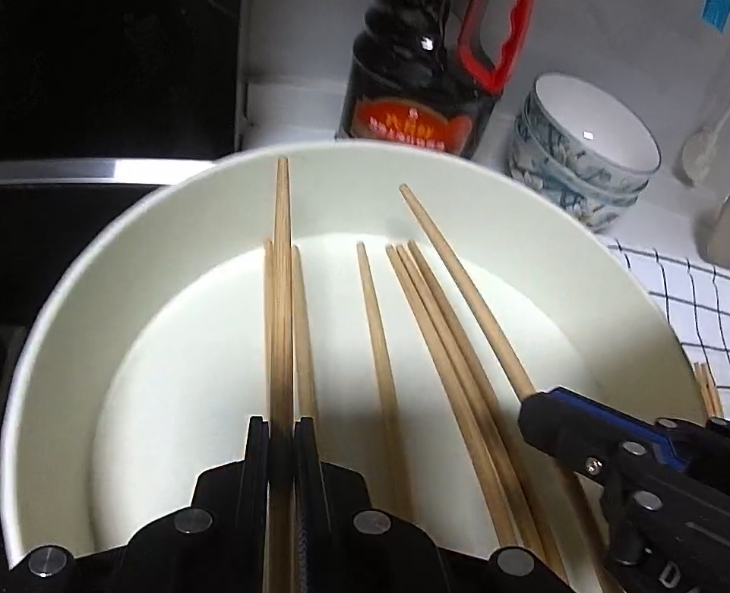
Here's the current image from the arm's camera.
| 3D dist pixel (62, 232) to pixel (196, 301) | 125 mm. |
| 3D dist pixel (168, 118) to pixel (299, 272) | 142 mm. |
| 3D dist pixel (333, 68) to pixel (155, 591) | 366 mm. |
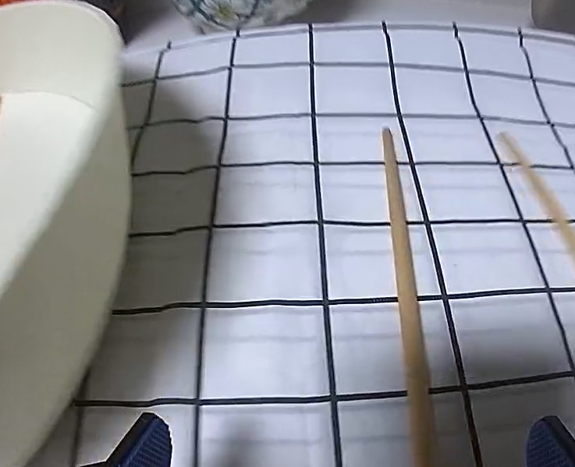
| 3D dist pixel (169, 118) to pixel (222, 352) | 146 mm. |
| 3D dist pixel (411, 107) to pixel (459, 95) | 33 mm. |
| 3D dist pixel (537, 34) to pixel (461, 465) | 284 mm. |
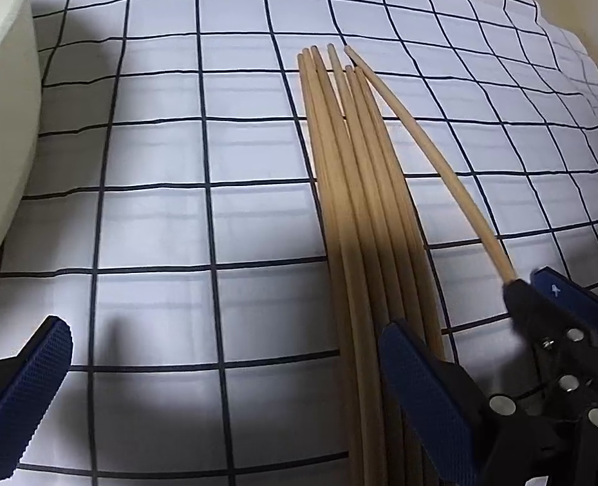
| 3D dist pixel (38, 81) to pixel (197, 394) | 150 mm. |
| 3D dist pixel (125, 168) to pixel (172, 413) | 107 mm. |
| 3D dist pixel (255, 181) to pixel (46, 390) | 121 mm. |
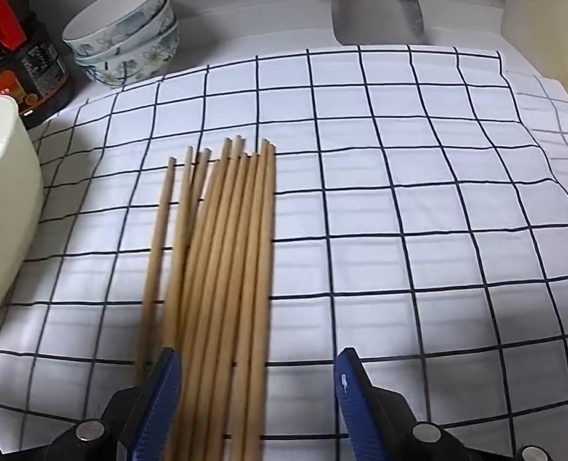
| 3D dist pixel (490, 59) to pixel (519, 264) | 216 mm. |
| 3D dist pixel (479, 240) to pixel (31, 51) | 455 mm. |
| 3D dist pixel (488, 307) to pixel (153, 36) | 358 mm. |
